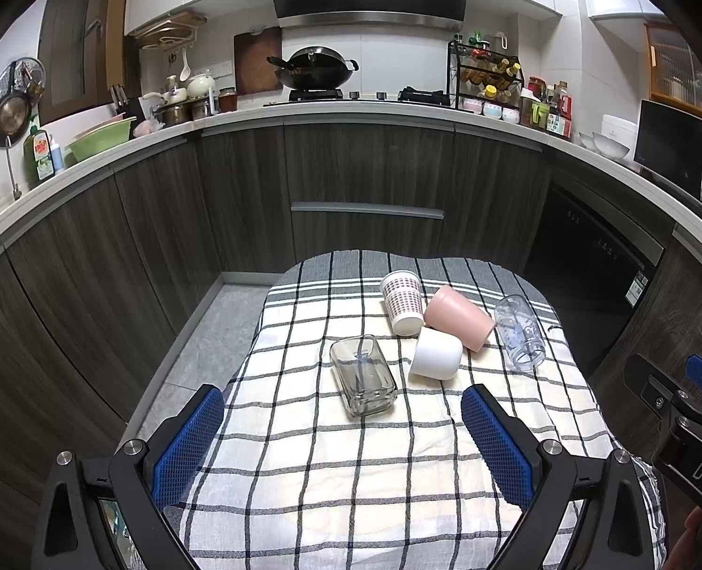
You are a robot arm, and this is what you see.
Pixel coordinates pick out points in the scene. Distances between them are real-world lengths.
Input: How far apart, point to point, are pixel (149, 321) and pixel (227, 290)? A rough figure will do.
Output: 55 centimeters.
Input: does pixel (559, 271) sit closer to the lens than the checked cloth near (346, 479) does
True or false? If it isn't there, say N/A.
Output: False.
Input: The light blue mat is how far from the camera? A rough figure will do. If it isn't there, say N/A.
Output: N/A
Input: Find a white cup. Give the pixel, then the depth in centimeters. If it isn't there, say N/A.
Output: (436, 353), 36 centimeters
